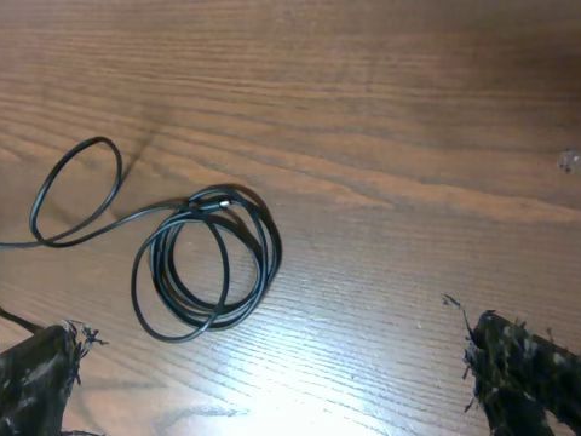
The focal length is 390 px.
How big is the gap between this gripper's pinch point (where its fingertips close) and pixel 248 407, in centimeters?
25.3

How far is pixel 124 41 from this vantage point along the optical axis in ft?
1.179

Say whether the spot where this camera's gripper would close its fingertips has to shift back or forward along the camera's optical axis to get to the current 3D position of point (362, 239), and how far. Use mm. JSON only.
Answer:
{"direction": "forward", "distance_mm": 201}

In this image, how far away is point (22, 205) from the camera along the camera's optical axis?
38.7cm

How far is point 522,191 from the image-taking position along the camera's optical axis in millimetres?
269

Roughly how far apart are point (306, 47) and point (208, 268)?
19.6 cm

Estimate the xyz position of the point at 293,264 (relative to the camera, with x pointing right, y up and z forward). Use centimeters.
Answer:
(0.2, -3.6, 30.9)

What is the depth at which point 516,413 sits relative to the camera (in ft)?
0.277

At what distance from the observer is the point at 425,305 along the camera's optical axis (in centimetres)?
28.3

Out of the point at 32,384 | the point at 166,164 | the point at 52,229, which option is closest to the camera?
the point at 32,384

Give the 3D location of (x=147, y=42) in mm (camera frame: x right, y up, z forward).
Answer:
(-133, 162, 352)

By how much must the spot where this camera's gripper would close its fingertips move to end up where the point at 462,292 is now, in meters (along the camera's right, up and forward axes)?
(0.124, -0.017, 0.183)

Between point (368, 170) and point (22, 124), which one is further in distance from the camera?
point (22, 124)

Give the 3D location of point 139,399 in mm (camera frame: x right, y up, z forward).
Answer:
(-136, -163, 343)

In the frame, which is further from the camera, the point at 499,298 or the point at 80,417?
the point at 80,417

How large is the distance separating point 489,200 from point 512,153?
34mm

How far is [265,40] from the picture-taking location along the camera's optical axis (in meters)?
0.321

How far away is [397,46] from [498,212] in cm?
13.8

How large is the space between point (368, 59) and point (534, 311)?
20.8 cm

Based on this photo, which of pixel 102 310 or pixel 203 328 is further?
pixel 102 310

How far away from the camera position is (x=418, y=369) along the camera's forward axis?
0.283 meters

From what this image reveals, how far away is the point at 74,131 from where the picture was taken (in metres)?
0.372

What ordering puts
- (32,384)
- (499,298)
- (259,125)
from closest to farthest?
1. (32,384)
2. (499,298)
3. (259,125)

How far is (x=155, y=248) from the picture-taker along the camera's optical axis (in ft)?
1.105

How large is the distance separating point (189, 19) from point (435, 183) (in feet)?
0.822

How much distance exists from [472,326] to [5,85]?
49.9cm

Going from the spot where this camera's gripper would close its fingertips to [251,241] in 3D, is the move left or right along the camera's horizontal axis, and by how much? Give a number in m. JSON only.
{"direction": "left", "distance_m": 0.025}
